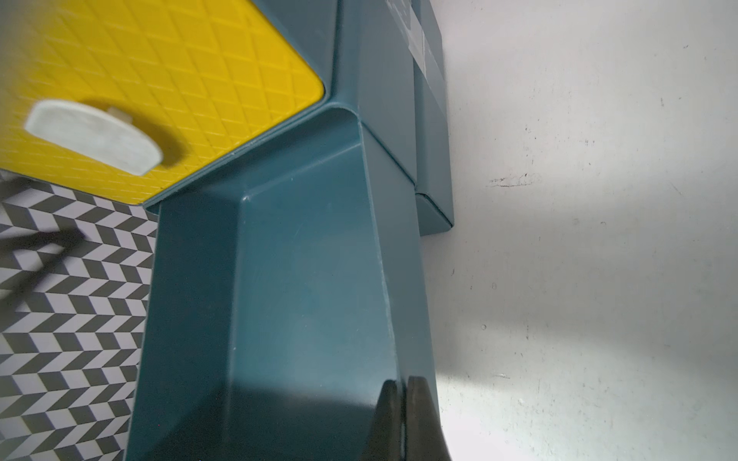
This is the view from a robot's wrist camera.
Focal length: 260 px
The camera is separated from the point at <309, 239> by 7.0 in.
Between the point at <532, 183> and the point at <255, 444>, the object deeper in the scene is the point at <532, 183>.
From the look of it, the point at <172, 250> is 7.3 in from the camera.
Comparing the point at <482, 84> with the point at <610, 92>, the object at greater depth is the point at <482, 84>.
Along the camera's viewing axis, the point at <423, 55> is 7.3 in out.
The point at <309, 239> and the point at <610, 92> are 9.3 in apart.
Measured in 3D, the distance from the point at <423, 55> to the point at <255, 444> is 10.7 in.
